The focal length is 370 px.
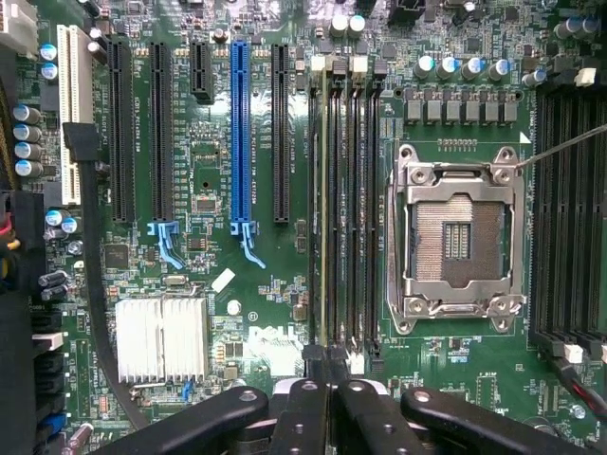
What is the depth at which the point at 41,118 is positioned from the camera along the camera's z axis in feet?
0.626

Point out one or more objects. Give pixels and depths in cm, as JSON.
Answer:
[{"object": "thin stick", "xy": [323, 190], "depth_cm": 19.8}, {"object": "empty processor socket", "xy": [454, 236], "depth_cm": 20.2}]

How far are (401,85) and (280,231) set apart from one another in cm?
10.2

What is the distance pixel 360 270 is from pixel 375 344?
4.1 centimetres

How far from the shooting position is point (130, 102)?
193mm

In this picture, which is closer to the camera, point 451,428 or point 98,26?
point 451,428

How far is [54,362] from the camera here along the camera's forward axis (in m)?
0.193

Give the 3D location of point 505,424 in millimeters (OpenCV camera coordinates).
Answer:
(48, 46, 88)

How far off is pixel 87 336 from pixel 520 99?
0.268 metres

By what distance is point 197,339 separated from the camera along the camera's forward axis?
0.634 feet

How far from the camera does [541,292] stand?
20.6 centimetres

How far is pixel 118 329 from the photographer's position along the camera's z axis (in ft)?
0.619

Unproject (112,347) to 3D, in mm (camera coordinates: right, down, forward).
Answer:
(-101, 61, 197)

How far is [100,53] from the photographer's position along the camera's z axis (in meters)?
0.183

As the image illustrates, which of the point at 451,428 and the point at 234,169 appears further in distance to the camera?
the point at 234,169

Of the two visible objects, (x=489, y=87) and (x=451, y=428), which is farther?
(x=489, y=87)

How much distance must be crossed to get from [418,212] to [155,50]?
0.158m

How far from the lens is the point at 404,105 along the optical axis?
0.650 ft
